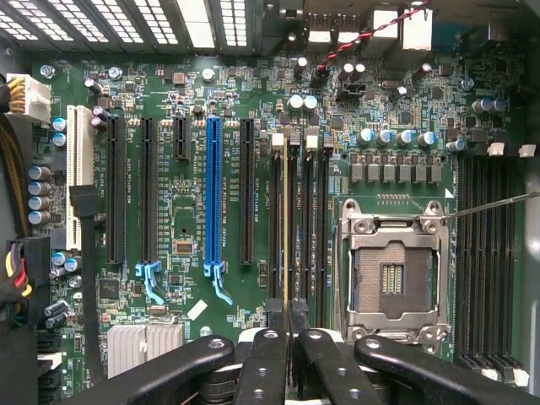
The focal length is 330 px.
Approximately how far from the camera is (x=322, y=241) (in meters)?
0.22

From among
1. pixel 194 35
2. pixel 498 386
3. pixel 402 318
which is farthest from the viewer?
pixel 402 318

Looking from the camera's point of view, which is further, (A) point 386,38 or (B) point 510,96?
(B) point 510,96

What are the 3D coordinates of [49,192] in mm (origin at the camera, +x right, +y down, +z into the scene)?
(-140, -9, 210)

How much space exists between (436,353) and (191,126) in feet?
0.73

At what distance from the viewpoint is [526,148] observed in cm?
20.4

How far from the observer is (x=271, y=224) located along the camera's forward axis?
216mm

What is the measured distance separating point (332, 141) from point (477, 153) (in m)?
0.09

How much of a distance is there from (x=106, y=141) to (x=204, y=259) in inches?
3.85

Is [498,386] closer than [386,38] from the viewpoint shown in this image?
Yes

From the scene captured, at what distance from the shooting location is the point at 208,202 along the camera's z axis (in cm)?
20.7

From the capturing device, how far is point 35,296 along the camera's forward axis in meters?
0.20

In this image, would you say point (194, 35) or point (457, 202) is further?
point (457, 202)

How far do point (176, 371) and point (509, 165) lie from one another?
241mm

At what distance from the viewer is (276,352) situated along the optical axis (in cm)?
9.6

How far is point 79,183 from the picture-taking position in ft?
0.65

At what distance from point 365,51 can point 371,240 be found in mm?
121

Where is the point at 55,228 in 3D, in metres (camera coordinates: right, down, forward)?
(-0.136, 0.014, 0.210)

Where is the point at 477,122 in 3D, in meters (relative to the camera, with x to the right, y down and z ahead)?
(0.142, -0.057, 0.223)

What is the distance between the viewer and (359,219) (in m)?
0.21

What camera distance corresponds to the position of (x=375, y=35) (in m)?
0.19

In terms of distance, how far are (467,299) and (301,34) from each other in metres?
0.20

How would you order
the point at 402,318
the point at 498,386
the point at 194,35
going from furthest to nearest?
1. the point at 402,318
2. the point at 194,35
3. the point at 498,386
